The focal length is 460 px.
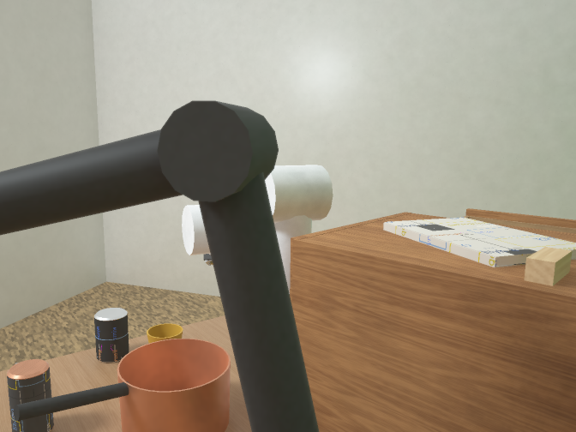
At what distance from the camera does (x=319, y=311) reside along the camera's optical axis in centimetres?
58.0

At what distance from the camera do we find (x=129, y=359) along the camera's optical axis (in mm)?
851

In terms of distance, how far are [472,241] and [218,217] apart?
338 mm

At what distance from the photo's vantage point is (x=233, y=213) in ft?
1.119

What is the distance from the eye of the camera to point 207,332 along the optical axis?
1.228m

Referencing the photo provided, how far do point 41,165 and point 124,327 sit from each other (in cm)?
76.2

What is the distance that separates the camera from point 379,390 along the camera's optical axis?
534 millimetres

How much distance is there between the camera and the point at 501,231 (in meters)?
0.609

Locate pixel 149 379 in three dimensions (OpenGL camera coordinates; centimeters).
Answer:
(-27.4, -32.3, -89.9)

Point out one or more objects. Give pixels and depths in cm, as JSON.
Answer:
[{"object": "can", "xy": [111, 334], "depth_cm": 102.9}, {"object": "book", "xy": [483, 240], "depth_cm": 55.6}, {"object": "pot", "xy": [159, 375], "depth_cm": 91.3}, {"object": "block", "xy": [548, 266], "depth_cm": 42.6}]

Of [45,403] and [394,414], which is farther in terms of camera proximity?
[45,403]

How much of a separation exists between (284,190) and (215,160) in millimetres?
491

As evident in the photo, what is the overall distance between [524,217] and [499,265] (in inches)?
19.35

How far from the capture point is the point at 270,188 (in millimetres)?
822

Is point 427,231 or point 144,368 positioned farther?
point 144,368

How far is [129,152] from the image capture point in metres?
0.351

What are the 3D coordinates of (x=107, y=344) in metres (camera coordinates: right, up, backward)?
(-0.411, -0.292, -1.030)

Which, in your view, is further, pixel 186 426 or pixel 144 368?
pixel 144 368
